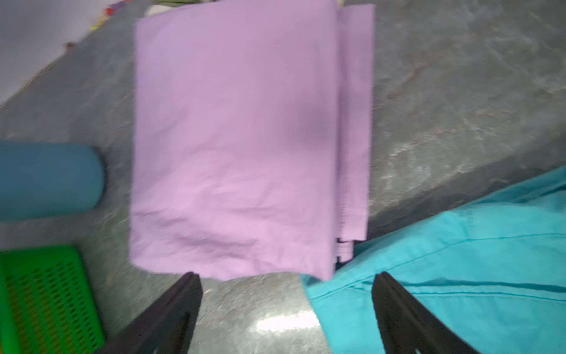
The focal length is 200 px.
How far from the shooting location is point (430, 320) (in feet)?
0.224

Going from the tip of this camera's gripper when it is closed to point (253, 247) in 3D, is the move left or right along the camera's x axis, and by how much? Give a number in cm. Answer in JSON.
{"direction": "left", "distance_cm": 2.7}

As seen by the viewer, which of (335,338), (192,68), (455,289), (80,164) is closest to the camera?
(455,289)

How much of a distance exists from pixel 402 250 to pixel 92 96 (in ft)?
1.488

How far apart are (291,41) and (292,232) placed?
14.8cm

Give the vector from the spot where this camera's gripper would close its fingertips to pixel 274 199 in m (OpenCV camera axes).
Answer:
(-0.007, -0.030, 0.080)

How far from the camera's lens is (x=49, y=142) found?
339 millimetres

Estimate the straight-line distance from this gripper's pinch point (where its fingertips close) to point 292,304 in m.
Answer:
0.145

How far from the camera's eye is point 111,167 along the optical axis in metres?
0.296

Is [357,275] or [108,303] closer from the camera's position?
[357,275]

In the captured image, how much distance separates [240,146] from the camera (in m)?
0.185

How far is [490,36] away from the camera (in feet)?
0.551

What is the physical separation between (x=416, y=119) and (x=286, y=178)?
13.1 cm

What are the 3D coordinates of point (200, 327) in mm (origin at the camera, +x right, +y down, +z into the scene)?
(-103, 178, 249)

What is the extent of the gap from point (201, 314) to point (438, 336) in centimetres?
26.6

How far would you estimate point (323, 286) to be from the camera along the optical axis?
0.177m

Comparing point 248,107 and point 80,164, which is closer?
point 248,107

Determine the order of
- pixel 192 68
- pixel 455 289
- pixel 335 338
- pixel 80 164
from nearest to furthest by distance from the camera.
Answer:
pixel 455 289, pixel 335 338, pixel 192 68, pixel 80 164

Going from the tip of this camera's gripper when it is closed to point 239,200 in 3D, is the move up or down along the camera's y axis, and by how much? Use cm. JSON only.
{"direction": "up", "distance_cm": 2.8}

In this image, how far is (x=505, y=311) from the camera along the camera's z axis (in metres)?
0.141

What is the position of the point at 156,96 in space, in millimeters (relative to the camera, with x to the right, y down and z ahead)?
(-138, -80, 219)

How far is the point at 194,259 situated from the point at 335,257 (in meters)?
0.139

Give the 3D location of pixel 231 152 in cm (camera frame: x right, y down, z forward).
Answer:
(-4.8, -2.0, 18.8)

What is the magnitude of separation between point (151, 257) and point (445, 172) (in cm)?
30.2

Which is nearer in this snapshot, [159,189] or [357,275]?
[357,275]

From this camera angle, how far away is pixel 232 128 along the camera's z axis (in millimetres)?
187

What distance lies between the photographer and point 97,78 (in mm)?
306
